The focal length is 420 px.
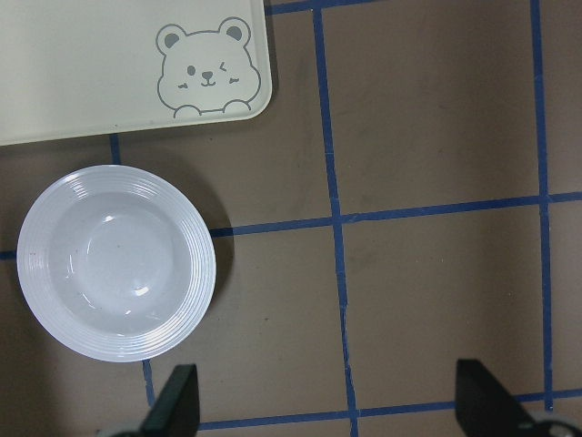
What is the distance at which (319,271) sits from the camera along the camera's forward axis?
0.494 metres

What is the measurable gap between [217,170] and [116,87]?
0.144 m

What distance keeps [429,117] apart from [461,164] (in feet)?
0.210

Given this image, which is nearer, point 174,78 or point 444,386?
point 174,78

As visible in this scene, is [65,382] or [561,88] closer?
[561,88]

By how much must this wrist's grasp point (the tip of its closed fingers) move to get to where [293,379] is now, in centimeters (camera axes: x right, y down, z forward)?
(-1.5, 13.8, 35.0)

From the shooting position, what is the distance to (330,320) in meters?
0.500

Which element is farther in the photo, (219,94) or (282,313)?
(282,313)

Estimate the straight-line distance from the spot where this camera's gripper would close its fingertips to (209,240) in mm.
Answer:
320

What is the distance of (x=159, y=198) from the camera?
0.457m

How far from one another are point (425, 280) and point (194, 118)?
32.5 centimetres

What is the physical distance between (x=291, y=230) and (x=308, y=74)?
6.97 inches

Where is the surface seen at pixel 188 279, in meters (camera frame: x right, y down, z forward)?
(-0.122, 0.072, 0.476)

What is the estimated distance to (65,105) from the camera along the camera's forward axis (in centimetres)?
47.3

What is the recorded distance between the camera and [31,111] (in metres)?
0.474

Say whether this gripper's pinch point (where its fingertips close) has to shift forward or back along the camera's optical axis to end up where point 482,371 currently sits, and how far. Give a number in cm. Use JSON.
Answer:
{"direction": "back", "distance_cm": 2.4}

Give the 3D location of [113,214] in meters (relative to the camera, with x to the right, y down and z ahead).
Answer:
(-0.208, -0.002, 0.478)

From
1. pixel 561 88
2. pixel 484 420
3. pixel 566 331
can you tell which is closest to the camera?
pixel 484 420

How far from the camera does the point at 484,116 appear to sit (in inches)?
18.48

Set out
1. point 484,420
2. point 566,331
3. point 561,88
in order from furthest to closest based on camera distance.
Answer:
point 566,331, point 561,88, point 484,420

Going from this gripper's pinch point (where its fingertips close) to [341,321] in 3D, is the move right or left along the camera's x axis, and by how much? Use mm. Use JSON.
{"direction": "right", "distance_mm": 43}

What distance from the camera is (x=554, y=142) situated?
471mm

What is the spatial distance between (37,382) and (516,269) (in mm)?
594

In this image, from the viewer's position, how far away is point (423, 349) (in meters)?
0.503

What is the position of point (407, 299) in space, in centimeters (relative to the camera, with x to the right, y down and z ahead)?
(13.1, 9.9, 49.6)

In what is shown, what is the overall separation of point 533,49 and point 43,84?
1.792 feet

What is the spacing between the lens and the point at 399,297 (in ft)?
1.627
